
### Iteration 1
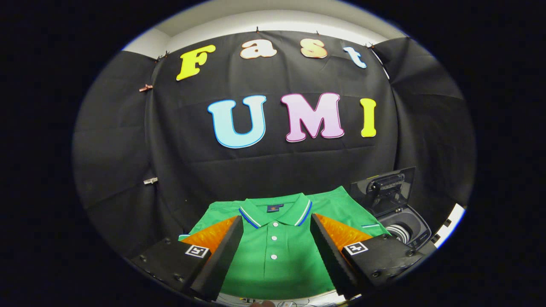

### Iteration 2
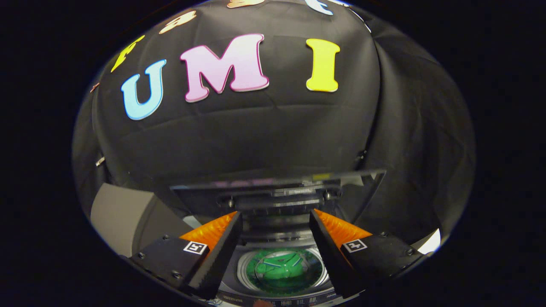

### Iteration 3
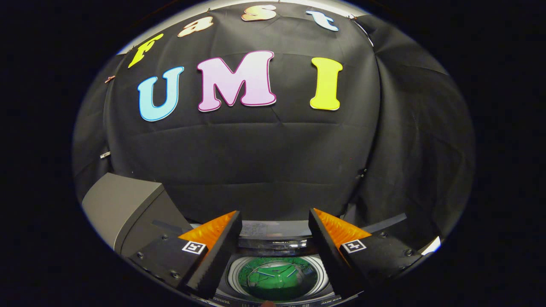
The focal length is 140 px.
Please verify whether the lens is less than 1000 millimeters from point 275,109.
Yes
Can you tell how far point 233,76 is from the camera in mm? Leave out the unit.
485
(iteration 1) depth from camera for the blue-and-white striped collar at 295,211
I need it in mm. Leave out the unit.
264
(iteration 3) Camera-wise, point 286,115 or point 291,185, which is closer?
point 286,115
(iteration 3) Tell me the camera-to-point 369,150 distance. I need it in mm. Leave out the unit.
682
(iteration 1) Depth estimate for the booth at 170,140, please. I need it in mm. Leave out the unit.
705
